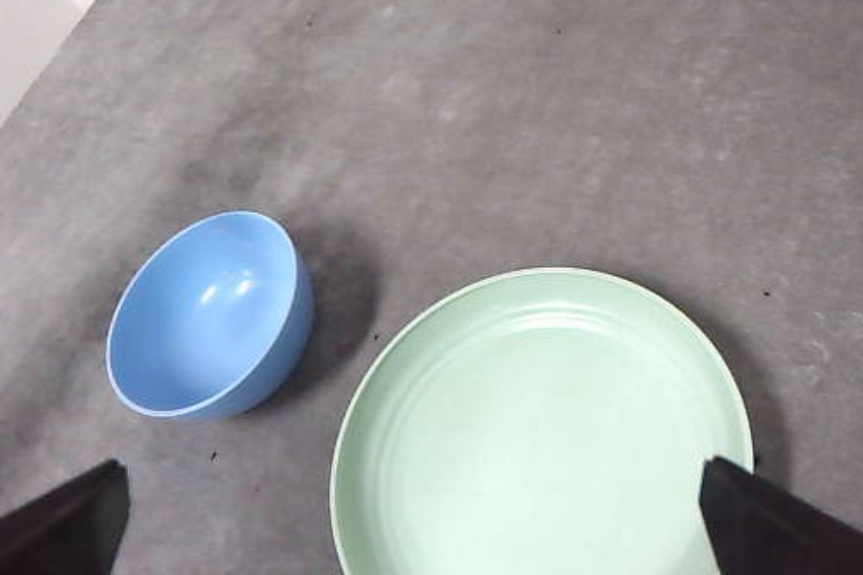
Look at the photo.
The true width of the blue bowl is 5 inches.
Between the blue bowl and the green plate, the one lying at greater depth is the blue bowl.
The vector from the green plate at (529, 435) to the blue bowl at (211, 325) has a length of 9 inches.
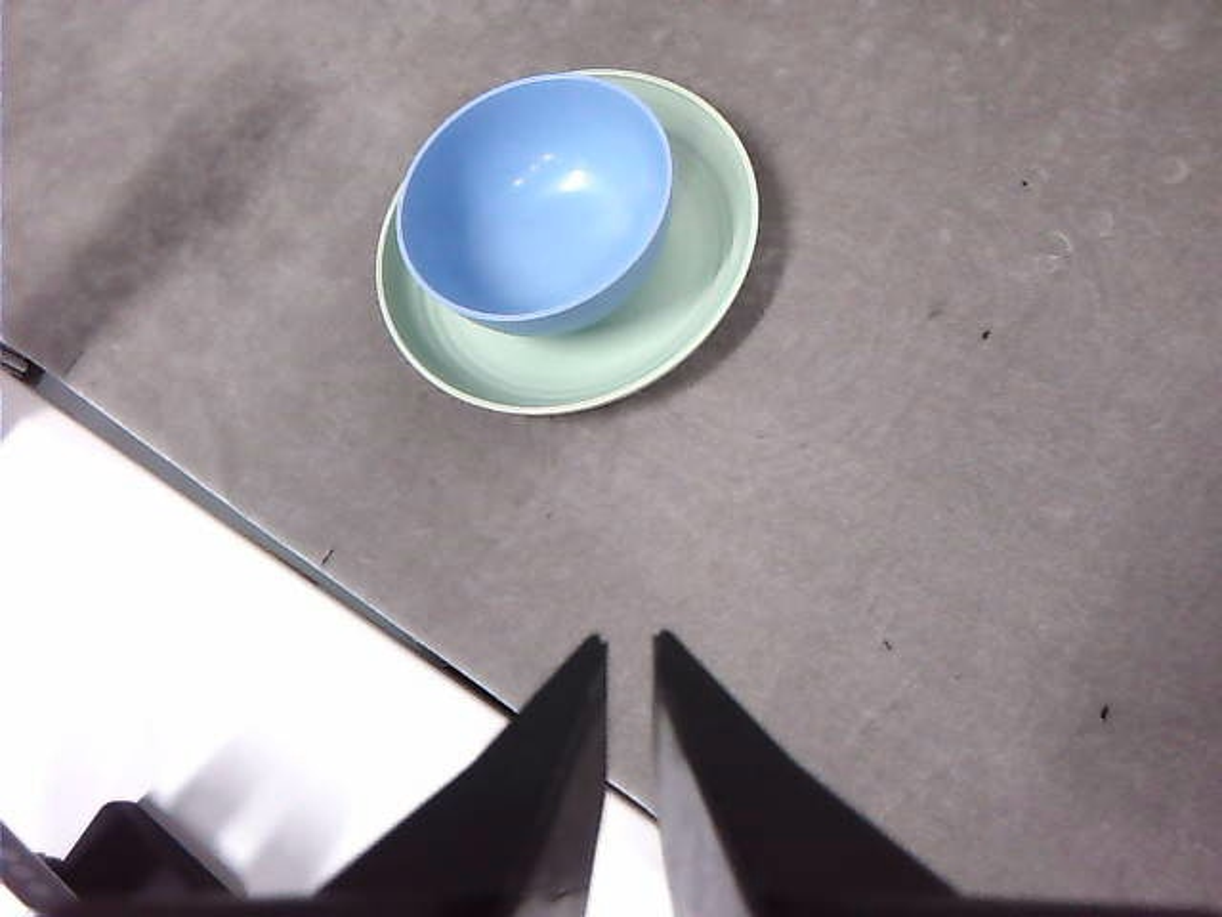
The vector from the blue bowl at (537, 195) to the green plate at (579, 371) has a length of 4 inches.
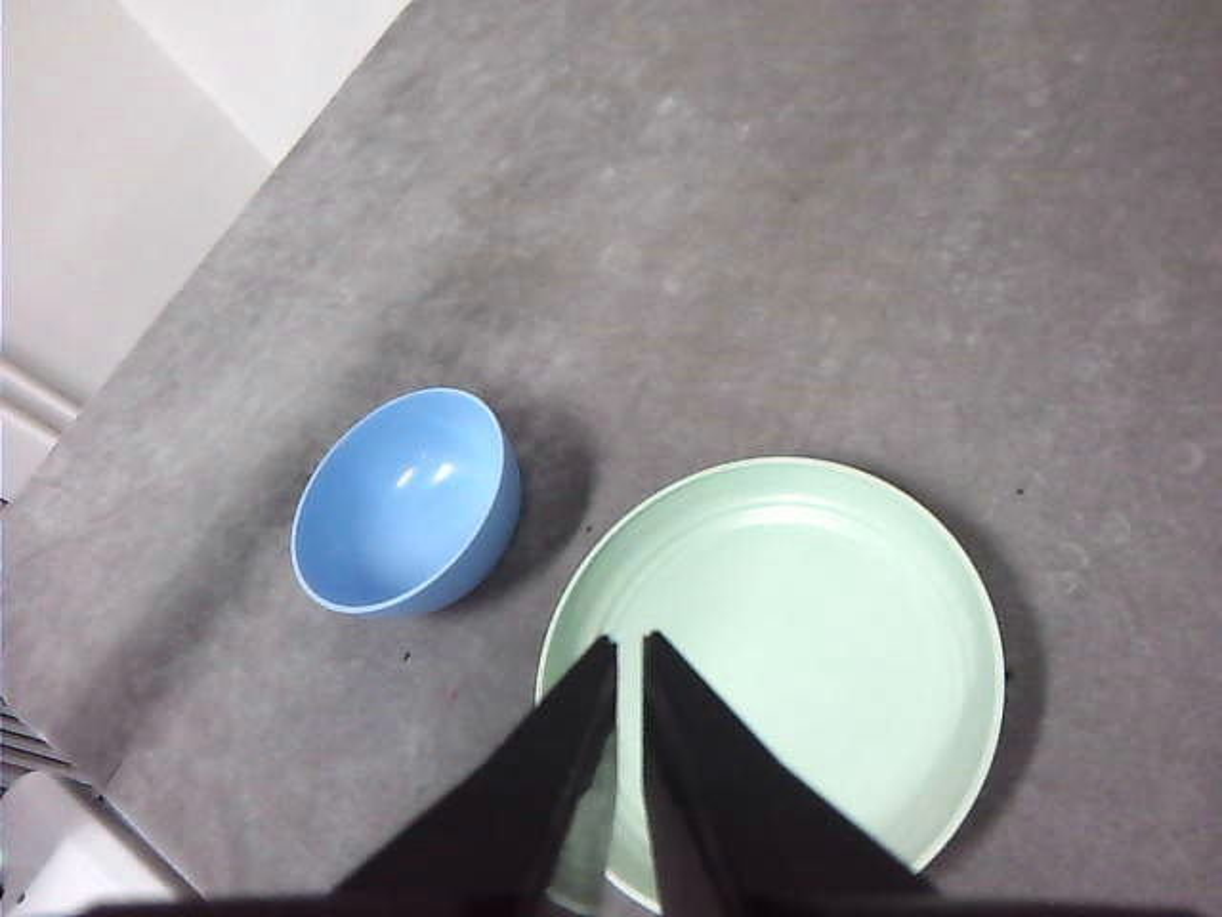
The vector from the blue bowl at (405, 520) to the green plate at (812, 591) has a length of 10 inches.
